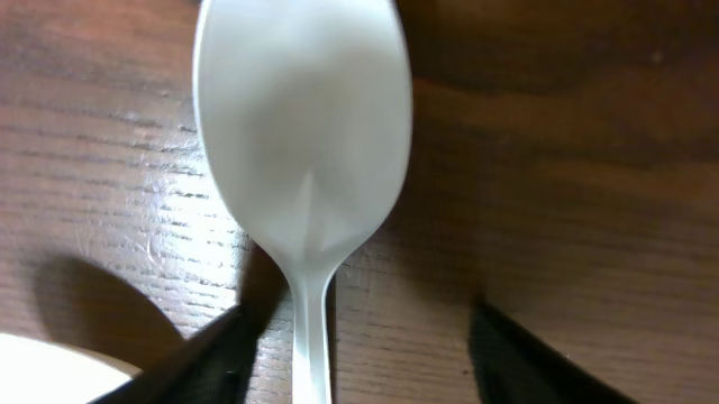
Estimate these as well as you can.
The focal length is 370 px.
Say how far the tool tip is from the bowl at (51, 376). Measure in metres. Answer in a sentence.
The gap between the jaw tips and the bowl at (51, 376) is about 0.083 metres.
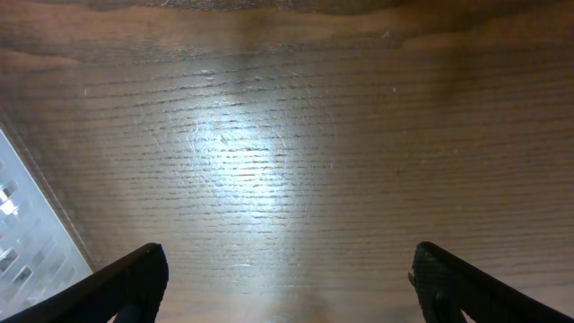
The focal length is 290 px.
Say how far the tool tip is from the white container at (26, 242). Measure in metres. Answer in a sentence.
The gap between the jaw tips and the white container at (26, 242) is about 0.146 metres.
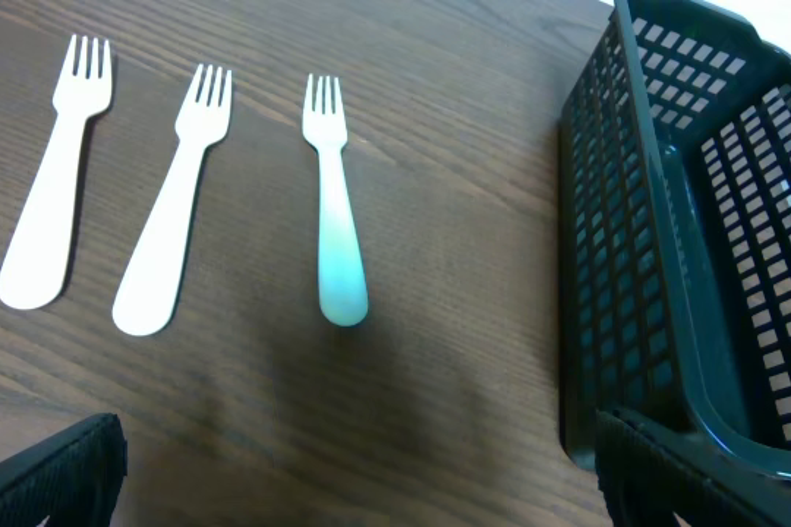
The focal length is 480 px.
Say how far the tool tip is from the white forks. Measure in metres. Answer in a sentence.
The gap between the jaw tips and the white forks is about 0.196 metres.
